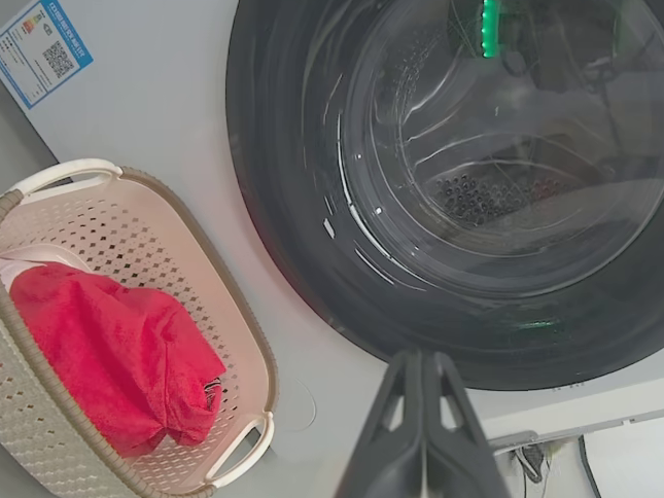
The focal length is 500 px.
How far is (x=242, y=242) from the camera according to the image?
1.499 ft

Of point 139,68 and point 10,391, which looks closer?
point 10,391

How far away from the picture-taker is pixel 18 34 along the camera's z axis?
465mm

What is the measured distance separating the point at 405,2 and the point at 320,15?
2.38 inches

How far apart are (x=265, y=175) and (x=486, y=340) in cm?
22.4

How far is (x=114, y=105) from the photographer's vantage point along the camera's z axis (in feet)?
1.494

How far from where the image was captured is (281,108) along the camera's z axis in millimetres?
391

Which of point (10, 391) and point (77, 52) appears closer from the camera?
point (10, 391)

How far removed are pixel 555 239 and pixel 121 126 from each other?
0.372m

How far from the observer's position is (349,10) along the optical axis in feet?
1.204

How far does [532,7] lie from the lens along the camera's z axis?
14.01 inches

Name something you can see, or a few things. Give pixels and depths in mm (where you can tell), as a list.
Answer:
- door [522, 142]
- clothes [115, 349]: 351 mm

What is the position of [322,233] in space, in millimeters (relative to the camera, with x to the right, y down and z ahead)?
(-6, -12, 408)

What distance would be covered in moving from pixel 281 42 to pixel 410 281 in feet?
0.663

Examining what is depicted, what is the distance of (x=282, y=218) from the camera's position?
414mm

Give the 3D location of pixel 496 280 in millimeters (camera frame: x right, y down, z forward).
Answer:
(143, 26, 422)

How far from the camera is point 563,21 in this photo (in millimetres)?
353
